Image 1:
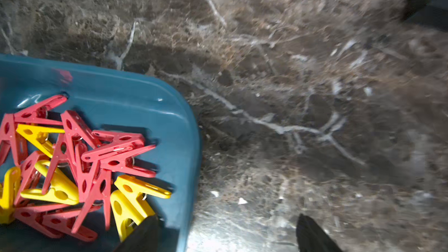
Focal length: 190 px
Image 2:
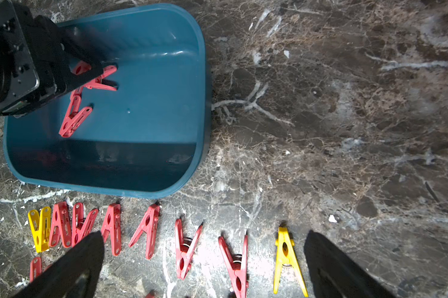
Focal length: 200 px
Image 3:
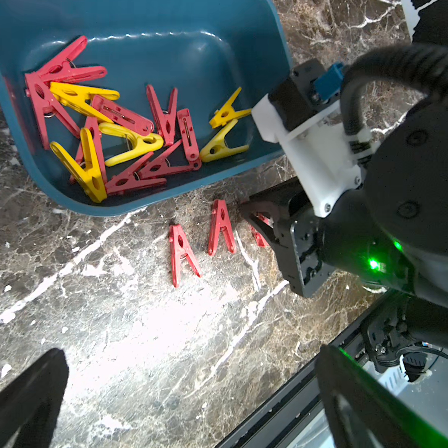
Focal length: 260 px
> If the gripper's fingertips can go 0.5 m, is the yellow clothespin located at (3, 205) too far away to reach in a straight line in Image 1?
Nope.
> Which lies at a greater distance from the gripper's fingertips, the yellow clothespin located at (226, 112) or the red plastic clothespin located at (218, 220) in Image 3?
The yellow clothespin.
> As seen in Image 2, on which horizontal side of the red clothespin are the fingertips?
Right.
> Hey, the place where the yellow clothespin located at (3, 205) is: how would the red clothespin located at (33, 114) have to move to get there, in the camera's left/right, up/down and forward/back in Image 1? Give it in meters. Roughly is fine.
0.02 m to the left, then 0.09 m down, then 0.01 m back.
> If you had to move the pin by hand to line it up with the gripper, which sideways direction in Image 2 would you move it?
Right.
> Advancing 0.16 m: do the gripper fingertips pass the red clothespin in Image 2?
Yep.
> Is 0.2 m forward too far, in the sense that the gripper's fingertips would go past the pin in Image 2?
Yep.
